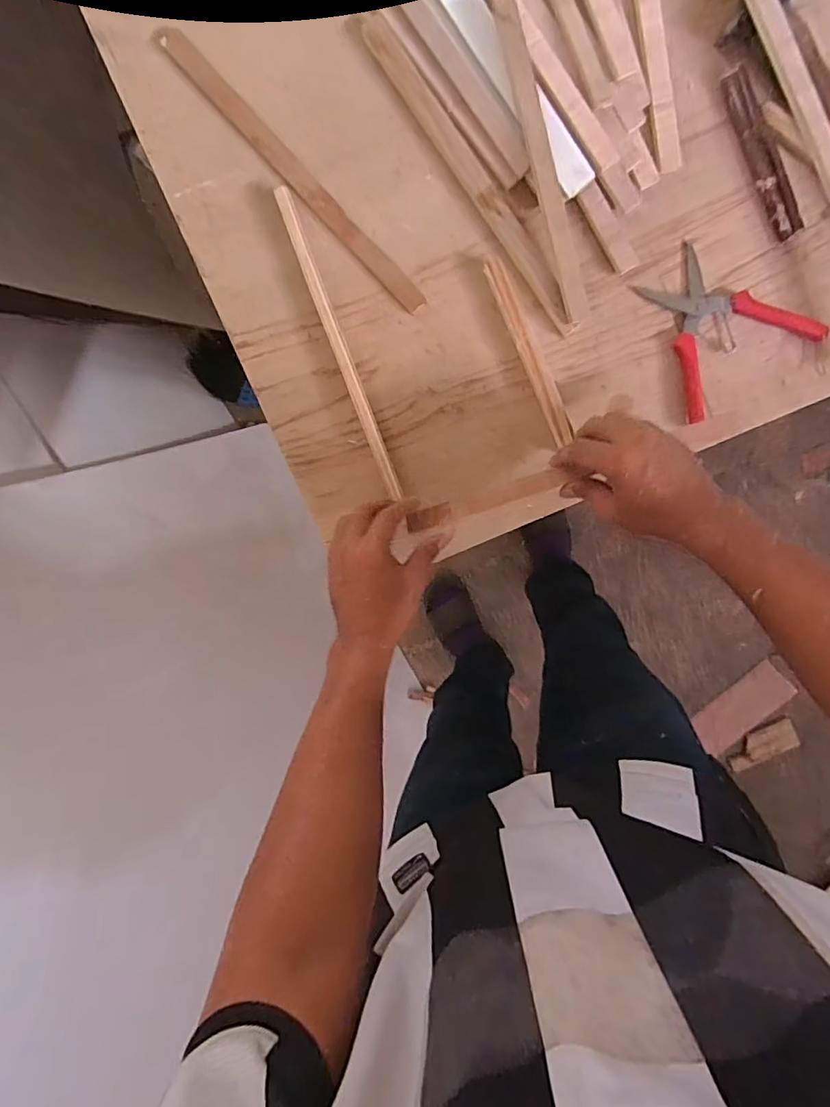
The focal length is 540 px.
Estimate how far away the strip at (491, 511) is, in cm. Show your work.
Edges: (392, 545), (561, 494)
Real size ≈ 17.4 cm
Size in pixels = √((561 − 392)² + (545 − 494)²) = 177 px
Depth = focal length × real size ÷ size in pixels = 540 × 17.4 ÷ 177 = 53.1 cm
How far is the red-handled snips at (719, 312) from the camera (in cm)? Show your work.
Edges: (686, 421), (829, 327)
Real size ≈ 17.4 cm
Size in pixels = √((829 − 686)² + (421 − 327)²) = 171 px
Depth = focal length × real size ÷ size in pixels = 540 × 17.4 ÷ 171 = 54.9 cm
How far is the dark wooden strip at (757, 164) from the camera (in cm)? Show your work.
Edges: (730, 70), (791, 236)
Real size ≈ 17.3 cm
Size in pixels = √((791 − 730)² + (236 − 70)²) = 177 px
Depth = focal length × real size ÷ size in pixels = 540 × 17.3 ÷ 177 = 52.8 cm
